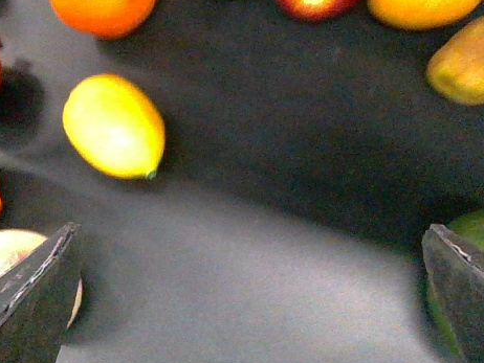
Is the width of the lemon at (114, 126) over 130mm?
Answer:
Nope.
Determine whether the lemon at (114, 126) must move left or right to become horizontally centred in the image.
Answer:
right
